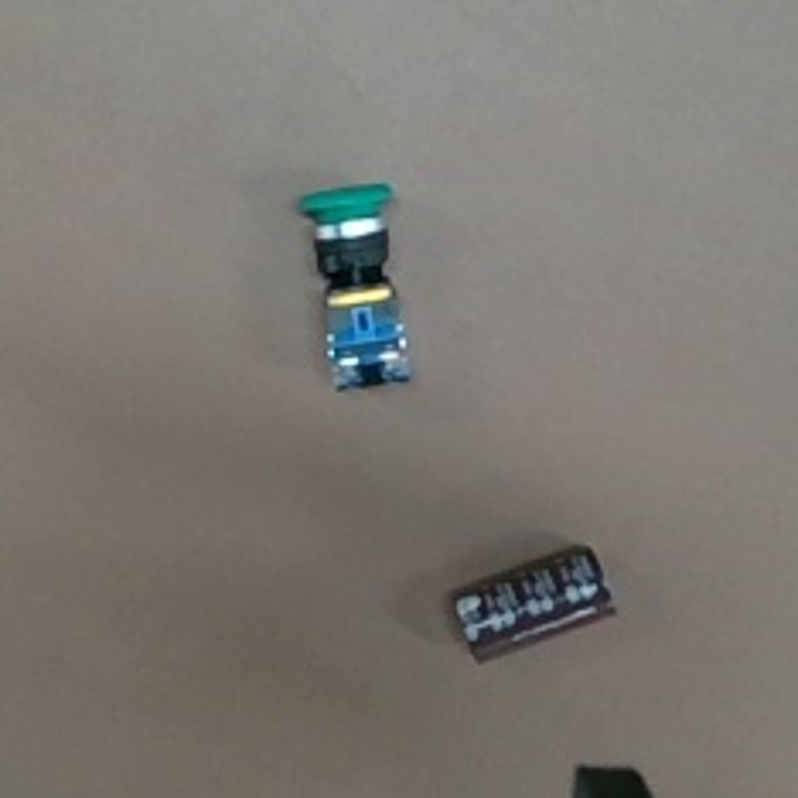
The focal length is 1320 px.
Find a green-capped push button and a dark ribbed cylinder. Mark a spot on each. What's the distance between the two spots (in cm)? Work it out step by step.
Green-capped push button: at (352, 271), depth ≈ 51.4 cm
Dark ribbed cylinder: at (530, 608), depth ≈ 53.1 cm
Gap in the image plane ≈ 15.3 cm
Depth gap = 53.1 - 51.4 = 1.7 cm
Distance = √(gap in the image plane² + depth gap²) = √(15.3² + 1.7²) = 15.4 cm
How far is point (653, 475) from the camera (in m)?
0.548
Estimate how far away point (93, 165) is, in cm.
54.4
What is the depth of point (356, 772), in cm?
57.0
